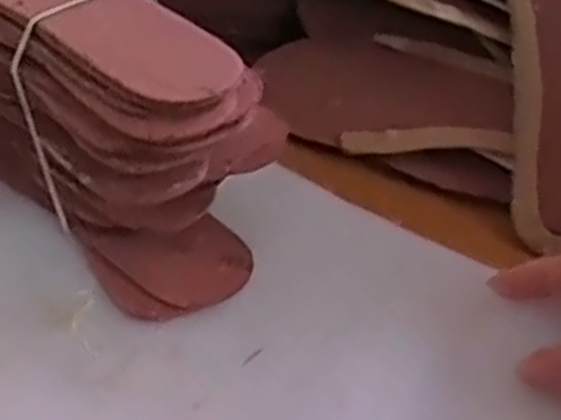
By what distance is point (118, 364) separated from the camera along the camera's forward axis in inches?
14.22

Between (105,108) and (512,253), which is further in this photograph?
(512,253)

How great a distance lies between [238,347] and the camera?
37.5cm

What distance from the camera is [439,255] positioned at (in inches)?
16.46

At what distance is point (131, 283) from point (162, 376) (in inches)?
1.92

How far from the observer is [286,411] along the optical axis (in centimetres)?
35.7

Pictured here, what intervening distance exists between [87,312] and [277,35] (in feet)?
0.77

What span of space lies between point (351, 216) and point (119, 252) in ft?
0.37

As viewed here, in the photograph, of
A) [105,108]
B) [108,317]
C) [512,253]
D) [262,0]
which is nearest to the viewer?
[105,108]

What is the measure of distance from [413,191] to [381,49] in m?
0.08

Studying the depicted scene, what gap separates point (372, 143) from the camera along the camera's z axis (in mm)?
463

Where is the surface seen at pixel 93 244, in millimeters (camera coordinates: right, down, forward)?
(-84, 15, 401)

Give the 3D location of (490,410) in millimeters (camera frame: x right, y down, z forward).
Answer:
(84, 80, 356)

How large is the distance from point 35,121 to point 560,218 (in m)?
0.25

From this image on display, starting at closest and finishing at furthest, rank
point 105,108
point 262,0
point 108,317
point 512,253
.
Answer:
point 105,108 → point 108,317 → point 512,253 → point 262,0

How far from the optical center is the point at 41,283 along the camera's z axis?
1.257 ft

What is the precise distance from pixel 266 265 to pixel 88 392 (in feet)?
0.32

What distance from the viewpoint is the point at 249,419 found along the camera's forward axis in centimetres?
35.3

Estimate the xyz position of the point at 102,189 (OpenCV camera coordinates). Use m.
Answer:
(-0.074, -0.009, 0.366)

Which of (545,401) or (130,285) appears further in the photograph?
(130,285)

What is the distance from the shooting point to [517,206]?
1.433 ft

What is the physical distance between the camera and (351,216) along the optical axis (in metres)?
0.43

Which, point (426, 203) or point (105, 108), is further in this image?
point (426, 203)
